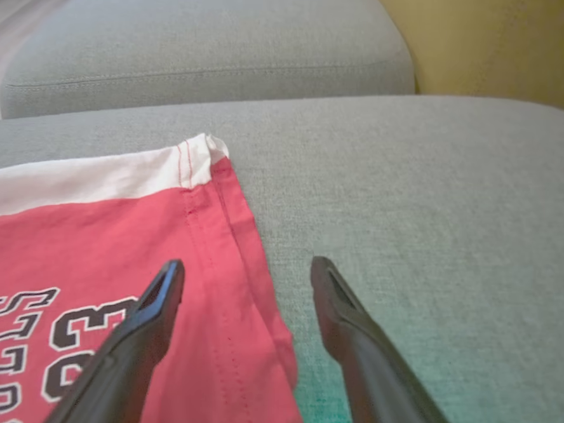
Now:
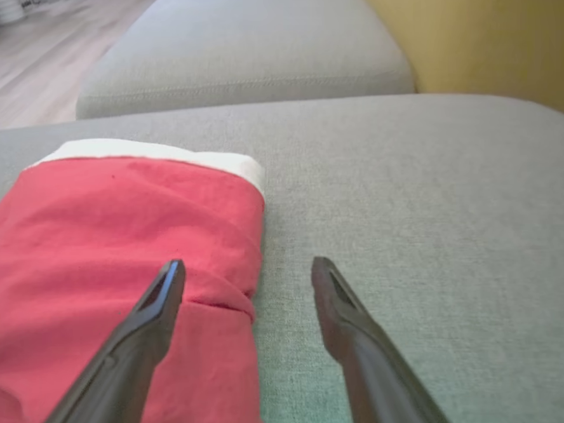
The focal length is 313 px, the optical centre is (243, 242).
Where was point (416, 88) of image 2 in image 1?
[417, 80]
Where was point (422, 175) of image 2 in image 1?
[448, 247]
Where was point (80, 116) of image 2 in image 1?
[3, 109]
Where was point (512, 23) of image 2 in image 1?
[545, 7]
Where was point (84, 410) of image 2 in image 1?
on the gripper
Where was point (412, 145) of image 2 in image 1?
[430, 187]
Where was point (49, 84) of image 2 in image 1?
[2, 58]
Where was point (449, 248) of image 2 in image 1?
[501, 404]
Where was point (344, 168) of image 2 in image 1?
[331, 231]
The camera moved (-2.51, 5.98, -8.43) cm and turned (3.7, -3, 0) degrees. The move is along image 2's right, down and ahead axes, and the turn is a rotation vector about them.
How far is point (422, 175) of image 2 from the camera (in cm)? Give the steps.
Same point in image 1: (448, 247)
Lens distortion: small
Corrected for the turn = (448, 247) rotated by (-3.7, 3, 0) degrees = (473, 268)
Parallax in y = 268 − 175 = 93 px
Pixels from centre = 268 − 242 = 26 px
Depth = (focal length × move down − pixels from centre × move ahead) ÷ parallax = (313 × 5.98 − 26 × (-8.43)) ÷ 93 = (1871.74 − (-219.18)) ÷ 93 = 2090.92 ÷ 93 = 22.5 cm
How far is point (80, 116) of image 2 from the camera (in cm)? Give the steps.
Same point in image 1: (3, 109)
Lens distortion: too large to triangulate
Depth ≈ 51.1 cm
